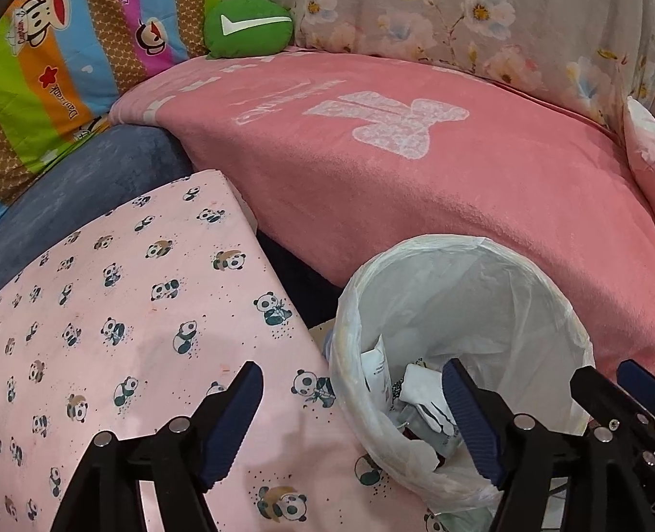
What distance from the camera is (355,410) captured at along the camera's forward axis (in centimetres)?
17.6

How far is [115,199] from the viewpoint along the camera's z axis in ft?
1.77

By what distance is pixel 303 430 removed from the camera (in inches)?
7.22

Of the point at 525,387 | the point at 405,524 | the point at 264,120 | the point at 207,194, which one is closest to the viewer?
the point at 405,524

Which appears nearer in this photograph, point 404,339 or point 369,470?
point 369,470

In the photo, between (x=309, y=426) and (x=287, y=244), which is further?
(x=287, y=244)

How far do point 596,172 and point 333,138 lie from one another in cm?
47.2

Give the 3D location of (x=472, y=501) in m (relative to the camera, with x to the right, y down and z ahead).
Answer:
(0.090, 0.150, 0.128)

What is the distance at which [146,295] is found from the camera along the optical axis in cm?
26.4

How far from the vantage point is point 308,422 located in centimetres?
18.8

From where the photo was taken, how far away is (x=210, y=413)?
7.8 cm

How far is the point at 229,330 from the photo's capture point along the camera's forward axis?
0.780ft

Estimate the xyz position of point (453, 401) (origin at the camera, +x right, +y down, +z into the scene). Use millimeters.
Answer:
(46, 49, 94)

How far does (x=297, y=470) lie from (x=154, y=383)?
0.14 meters

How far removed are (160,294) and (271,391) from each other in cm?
15.4

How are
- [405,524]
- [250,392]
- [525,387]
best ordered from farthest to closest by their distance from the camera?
1. [525,387]
2. [405,524]
3. [250,392]

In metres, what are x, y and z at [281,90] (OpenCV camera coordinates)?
(-0.100, -0.358, 0.526)

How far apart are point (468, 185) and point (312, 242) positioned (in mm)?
257

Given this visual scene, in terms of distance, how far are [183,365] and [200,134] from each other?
46.0 cm

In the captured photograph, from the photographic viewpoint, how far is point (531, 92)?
1.953 ft

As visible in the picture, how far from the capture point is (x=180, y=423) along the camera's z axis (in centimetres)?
7.1

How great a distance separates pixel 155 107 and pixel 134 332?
2.066 feet

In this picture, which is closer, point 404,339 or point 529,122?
point 404,339
